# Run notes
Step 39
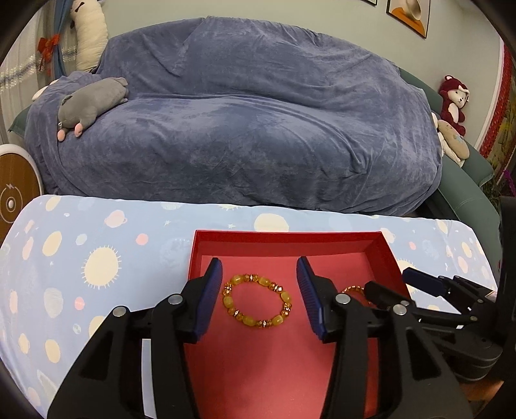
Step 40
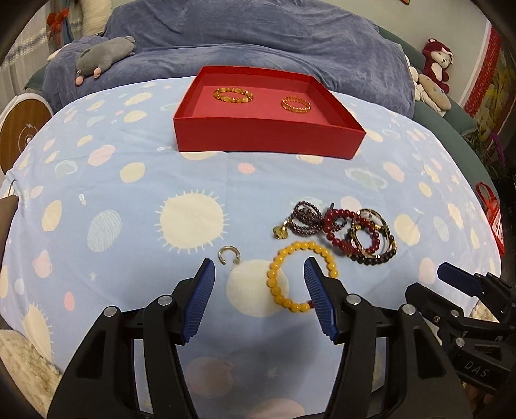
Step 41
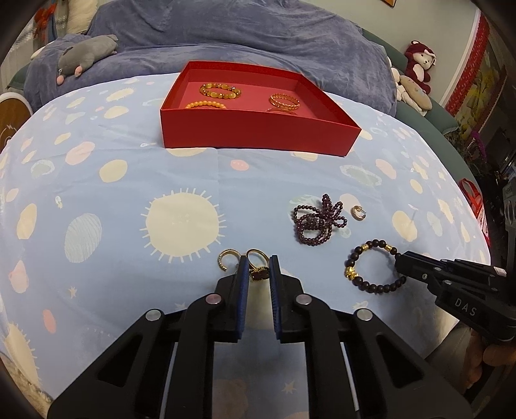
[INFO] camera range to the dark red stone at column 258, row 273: 136 millimeters
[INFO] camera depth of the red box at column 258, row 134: 206 millimeters
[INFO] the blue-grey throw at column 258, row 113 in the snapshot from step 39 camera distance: 701 millimeters
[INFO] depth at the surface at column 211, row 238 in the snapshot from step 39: 209 millimeters
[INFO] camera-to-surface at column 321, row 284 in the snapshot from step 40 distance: 91 millimeters
